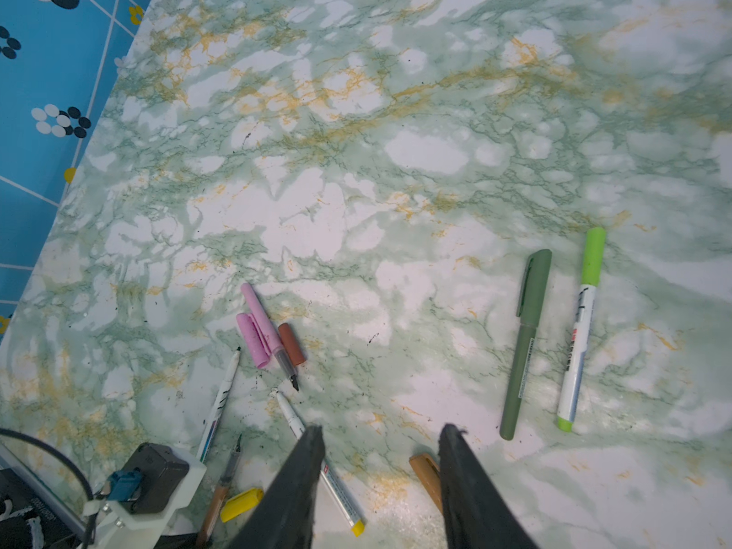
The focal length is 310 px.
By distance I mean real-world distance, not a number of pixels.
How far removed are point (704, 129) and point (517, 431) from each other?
0.260 m

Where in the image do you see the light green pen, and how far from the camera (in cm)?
(581, 332), 21.6 cm

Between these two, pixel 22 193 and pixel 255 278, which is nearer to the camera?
pixel 255 278

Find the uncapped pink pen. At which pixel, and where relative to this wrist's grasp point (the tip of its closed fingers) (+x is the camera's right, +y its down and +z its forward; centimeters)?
[258,307], offset (-11.2, -1.7, 22.6)

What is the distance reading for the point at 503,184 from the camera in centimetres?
26.6

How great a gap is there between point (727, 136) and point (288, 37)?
1.498ft

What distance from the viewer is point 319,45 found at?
14.78 inches

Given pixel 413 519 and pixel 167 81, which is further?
pixel 167 81

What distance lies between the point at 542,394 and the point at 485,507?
20.0cm

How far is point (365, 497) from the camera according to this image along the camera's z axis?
25.8cm

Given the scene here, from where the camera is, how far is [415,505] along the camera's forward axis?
24.4 centimetres

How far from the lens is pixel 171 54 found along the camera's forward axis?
1.572 feet

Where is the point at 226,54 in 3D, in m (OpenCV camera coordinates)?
(-0.196, -0.291, 0.434)

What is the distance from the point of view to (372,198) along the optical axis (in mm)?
308

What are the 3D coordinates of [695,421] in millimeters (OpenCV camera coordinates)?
(217, 91, 194)

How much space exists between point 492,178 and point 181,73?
1.560 feet

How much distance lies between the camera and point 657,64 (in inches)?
9.46

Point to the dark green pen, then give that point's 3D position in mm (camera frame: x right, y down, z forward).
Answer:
[526,341], at (122, 48, 229)

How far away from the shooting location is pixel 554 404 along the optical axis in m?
0.224

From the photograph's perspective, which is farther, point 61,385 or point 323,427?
point 61,385
